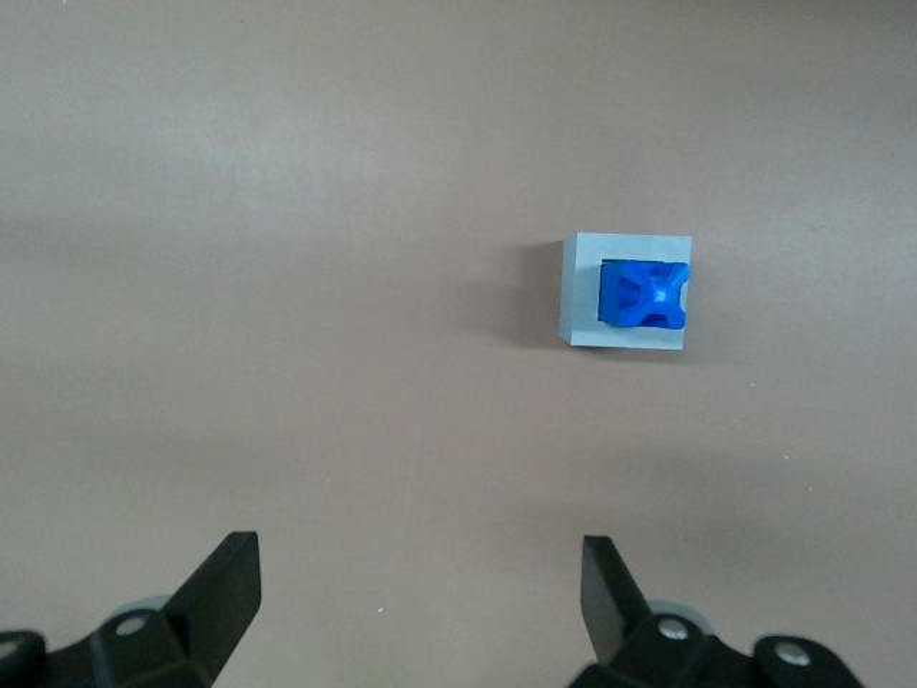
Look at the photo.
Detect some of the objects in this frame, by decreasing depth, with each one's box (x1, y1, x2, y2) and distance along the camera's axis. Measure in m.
1. light blue box: [559, 232, 692, 350], 0.438 m
2. blue plastic block: [597, 259, 689, 330], 0.381 m

